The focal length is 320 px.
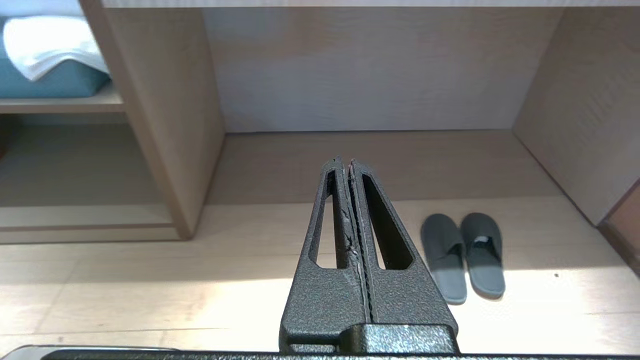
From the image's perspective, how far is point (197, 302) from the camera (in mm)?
776

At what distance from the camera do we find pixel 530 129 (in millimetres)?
1200

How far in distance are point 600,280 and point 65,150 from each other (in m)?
1.649

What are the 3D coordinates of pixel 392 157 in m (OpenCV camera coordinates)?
(0.255, -0.085, 1.183)

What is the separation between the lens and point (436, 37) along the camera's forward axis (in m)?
1.074

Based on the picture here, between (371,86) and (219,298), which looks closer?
(219,298)

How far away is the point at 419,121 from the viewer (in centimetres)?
128.2

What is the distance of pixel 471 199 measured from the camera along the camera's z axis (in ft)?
3.391

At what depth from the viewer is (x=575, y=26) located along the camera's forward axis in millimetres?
995

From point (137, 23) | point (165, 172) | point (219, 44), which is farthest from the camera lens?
point (219, 44)

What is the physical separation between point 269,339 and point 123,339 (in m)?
0.324

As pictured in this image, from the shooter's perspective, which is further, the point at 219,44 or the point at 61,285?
the point at 219,44

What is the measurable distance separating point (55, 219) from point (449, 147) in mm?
1282

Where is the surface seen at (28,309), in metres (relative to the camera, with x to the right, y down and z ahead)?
(-0.697, 0.306, 0.755)

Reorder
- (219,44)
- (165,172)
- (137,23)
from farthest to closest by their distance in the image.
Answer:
(219,44), (165,172), (137,23)

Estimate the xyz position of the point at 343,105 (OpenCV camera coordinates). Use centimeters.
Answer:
(7.9, -28.5, 122.5)

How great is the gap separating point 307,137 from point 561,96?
2.884 ft

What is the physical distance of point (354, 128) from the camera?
1.293 meters

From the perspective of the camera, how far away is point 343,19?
1.030m

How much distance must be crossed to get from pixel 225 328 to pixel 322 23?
92.1cm

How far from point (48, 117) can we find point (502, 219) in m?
1.601

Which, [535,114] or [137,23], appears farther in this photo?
[535,114]

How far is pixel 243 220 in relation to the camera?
3.165ft
